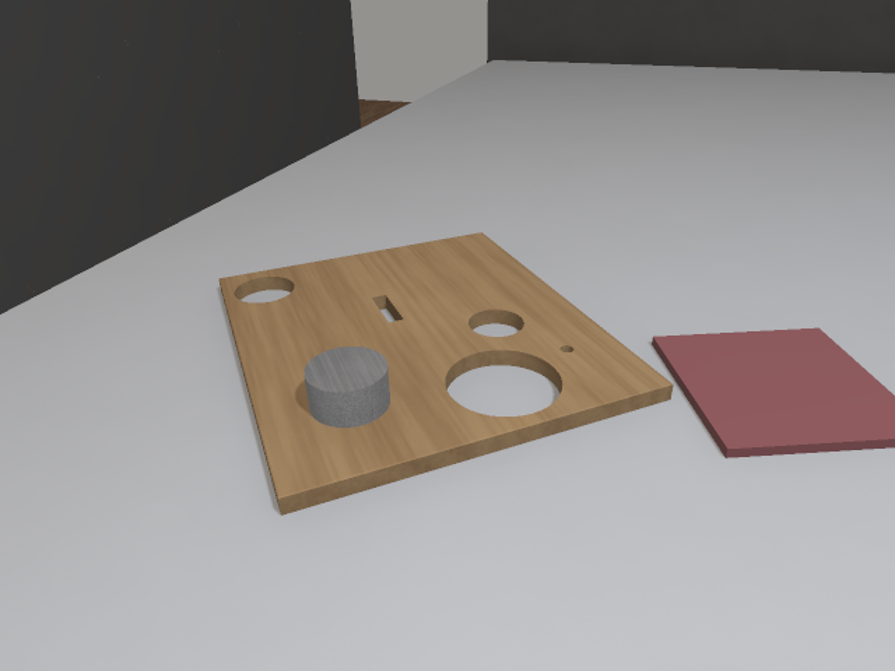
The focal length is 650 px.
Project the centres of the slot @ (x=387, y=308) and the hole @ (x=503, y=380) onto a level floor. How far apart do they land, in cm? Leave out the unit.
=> 8.9
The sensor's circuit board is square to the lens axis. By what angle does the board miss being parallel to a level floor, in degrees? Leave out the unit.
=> 59
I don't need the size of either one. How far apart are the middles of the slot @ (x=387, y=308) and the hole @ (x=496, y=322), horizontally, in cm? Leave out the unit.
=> 5.9
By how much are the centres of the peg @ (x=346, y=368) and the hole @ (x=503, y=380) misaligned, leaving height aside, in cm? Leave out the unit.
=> 6.7
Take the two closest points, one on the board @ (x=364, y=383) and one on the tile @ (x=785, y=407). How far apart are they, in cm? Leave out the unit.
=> 0.7
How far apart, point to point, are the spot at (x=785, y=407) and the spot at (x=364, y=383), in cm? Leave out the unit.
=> 17.4
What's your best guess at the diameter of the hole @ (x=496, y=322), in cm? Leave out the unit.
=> 2.8
